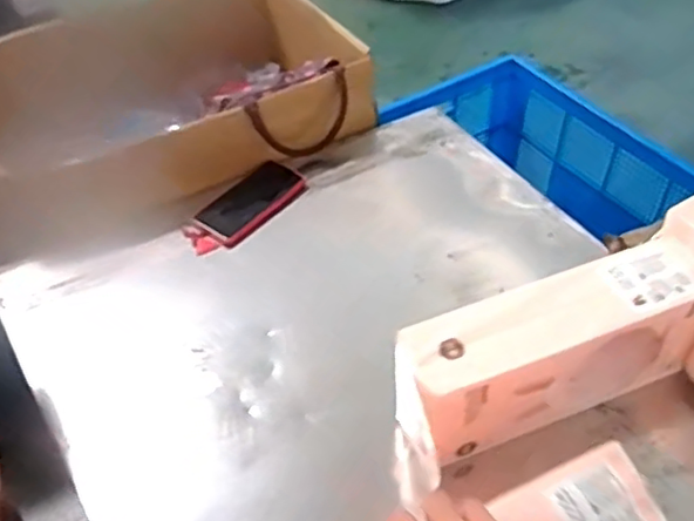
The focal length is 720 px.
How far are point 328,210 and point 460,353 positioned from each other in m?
0.408

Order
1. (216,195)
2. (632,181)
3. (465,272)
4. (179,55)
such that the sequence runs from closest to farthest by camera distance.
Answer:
(465,272) < (216,195) < (179,55) < (632,181)

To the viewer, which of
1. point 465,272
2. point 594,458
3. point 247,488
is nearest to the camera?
point 594,458

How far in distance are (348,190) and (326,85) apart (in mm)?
157

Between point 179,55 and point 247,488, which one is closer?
point 247,488

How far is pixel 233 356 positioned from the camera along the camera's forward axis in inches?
33.96

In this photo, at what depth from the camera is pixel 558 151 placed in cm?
180.6

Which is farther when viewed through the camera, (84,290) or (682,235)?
(84,290)

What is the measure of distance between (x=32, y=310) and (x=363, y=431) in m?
0.435

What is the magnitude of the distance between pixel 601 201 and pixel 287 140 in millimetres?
967

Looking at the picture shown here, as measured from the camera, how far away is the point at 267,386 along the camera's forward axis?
2.717 feet

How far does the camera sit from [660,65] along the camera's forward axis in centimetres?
250.5

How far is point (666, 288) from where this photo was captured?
0.717m

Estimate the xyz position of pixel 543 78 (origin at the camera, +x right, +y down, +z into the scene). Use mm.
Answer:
(487, -443, 1805)

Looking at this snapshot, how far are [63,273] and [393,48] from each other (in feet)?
6.630

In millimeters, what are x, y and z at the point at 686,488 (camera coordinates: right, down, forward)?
(351, 235, 697)

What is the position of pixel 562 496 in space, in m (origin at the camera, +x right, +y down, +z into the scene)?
(0.166, 0.181, 0.526)

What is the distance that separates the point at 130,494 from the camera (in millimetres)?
739

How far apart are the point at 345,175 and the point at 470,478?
0.502 meters

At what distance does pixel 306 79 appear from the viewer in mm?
1086

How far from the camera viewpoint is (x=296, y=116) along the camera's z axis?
3.592 feet

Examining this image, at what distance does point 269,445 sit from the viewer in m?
0.782

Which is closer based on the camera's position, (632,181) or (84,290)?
(84,290)
